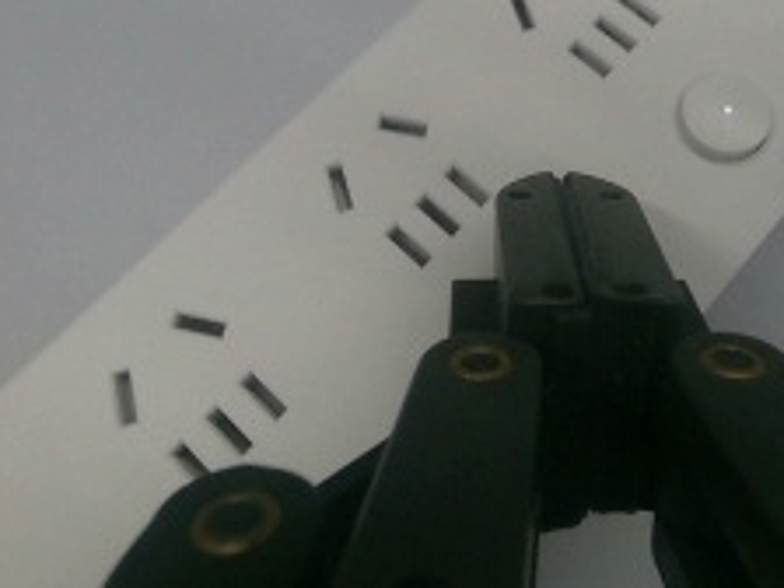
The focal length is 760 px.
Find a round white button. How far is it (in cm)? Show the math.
Location: (726, 117)
Edges: (680, 119), (771, 119)
Apparent size = 771 - 680 = 91 px
True size ≈ 1.4 cm
Depth = focal length · true size / apparent size = 760 · 1.4 / 91 = 11.7 cm
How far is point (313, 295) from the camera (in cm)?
11.0
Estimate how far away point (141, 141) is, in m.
0.152
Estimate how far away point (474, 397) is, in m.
0.066
